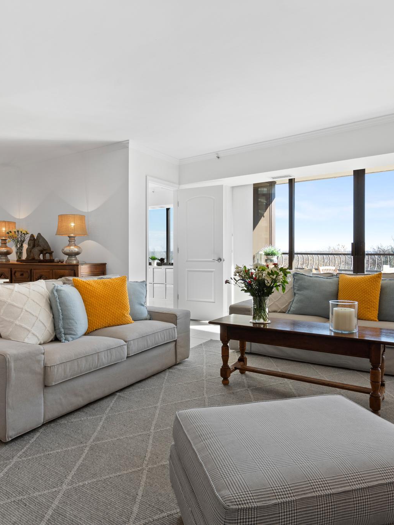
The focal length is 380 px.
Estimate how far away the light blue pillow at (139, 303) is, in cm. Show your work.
Endpoints: (136, 281), (139, 320)
Real span ≈ 34.8 cm
Span in pixels = sqrt((139 - 136)^2 + (320 - 281)^2) = 39 px
Depth = focal length * real span / span in pixels = 380 * 34.8 / 39 = 339.1 cm
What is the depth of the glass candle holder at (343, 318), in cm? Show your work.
Endpoints: (343, 300), (343, 332)
Real span ≈ 22.2 cm
Span in pixels = 332 - 300 = 32 px
Depth = focal length * real span / span in pixels = 380 * 22.2 / 32 = 263.6 cm
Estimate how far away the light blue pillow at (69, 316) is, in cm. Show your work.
Endpoints: (63, 284), (73, 340)
Real span ≈ 38.4 cm
Span in pixels = sqrt((73 - 63)^2 + (340 - 284)^2) = 57 px
Depth = focal length * real span / span in pixels = 380 * 38.4 / 57 = 256.0 cm
